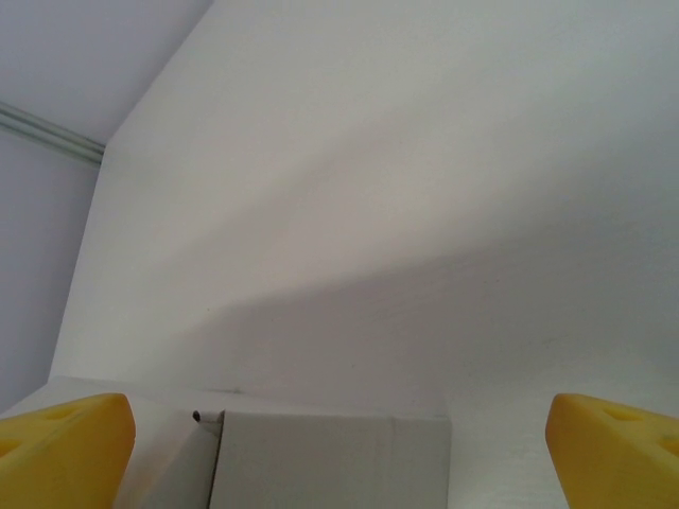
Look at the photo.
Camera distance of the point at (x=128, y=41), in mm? 620 millimetres.
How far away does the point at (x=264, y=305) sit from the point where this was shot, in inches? 10.3 inches.
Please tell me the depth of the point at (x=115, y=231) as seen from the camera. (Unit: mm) 560 millimetres.
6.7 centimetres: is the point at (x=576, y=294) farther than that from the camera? Yep.
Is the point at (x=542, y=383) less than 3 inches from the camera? Nope.
